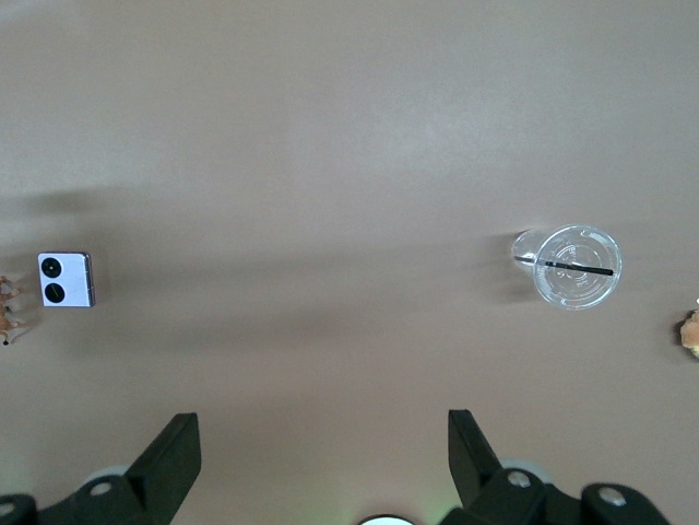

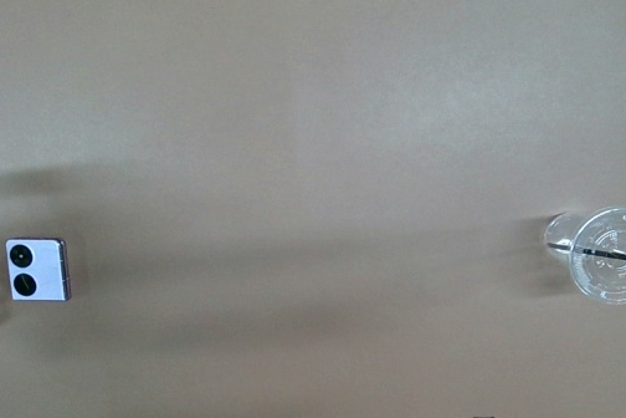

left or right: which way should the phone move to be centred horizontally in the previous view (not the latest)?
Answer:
Right.
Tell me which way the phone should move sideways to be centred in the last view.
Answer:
Right.
